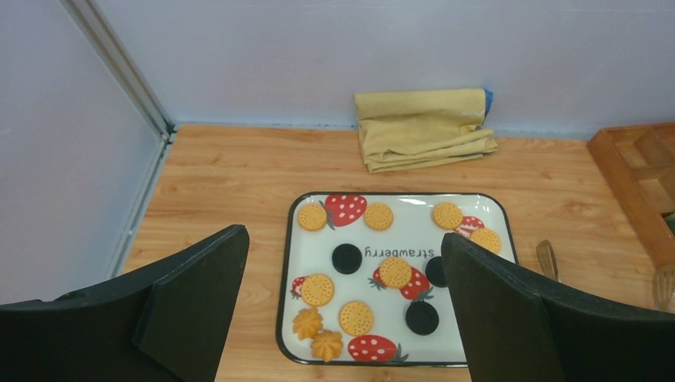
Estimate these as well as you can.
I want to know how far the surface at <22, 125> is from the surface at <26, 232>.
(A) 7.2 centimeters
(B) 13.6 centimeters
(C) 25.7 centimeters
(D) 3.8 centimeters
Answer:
B
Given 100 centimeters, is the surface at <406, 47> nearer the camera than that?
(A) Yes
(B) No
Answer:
A
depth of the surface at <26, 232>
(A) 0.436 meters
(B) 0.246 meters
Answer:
A
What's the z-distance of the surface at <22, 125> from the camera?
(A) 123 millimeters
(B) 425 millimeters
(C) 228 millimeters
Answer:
B
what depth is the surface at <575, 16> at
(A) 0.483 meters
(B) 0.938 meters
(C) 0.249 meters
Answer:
A
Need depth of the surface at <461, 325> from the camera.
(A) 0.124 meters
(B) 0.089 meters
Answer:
A
